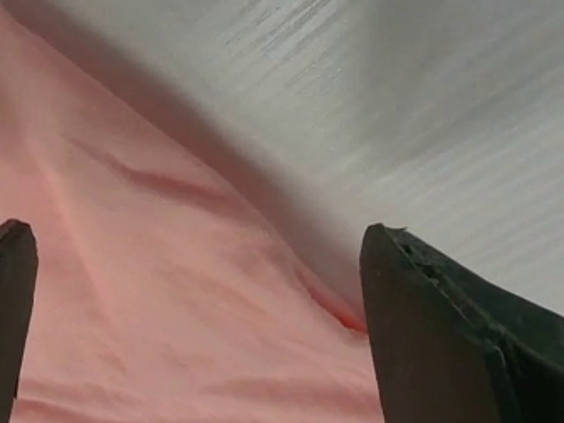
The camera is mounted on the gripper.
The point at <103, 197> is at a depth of 16.8 centimeters.
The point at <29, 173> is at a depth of 16.2 centimeters.
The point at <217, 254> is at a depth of 18.5 centimeters.
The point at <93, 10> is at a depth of 12.8 centimeters.
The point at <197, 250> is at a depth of 18.4 centimeters.
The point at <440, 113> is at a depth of 15.0 centimeters.
